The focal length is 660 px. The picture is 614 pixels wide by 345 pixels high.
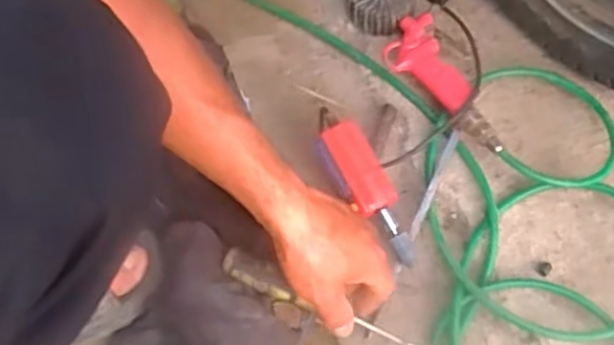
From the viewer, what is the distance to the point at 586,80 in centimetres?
69.3

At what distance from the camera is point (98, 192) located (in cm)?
25.4

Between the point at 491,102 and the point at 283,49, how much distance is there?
0.775 feet

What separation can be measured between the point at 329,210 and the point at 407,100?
245 millimetres

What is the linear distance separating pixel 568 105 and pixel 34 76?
0.589 m

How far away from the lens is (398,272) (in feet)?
2.028

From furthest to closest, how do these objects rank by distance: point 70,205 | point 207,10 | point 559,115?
point 207,10 > point 559,115 > point 70,205

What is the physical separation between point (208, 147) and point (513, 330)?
34.4cm

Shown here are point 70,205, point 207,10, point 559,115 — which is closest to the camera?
point 70,205

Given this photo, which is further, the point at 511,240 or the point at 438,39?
the point at 438,39

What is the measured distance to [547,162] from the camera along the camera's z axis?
667mm

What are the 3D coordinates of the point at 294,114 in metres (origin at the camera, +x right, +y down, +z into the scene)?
(-0.013, -0.061, 0.708)

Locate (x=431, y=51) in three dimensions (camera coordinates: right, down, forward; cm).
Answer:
(13.1, -12.6, 68.9)

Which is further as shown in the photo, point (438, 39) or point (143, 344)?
point (438, 39)

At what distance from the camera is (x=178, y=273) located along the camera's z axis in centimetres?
57.3

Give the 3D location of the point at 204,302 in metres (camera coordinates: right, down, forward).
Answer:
(-0.087, 0.110, 0.557)

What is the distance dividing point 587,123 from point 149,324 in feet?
1.593

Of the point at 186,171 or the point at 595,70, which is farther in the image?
the point at 595,70

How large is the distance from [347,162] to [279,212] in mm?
171

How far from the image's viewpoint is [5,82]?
24.8 cm

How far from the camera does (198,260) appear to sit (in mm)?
568

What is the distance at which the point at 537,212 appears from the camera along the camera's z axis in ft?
2.112

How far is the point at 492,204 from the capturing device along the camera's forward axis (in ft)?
2.095
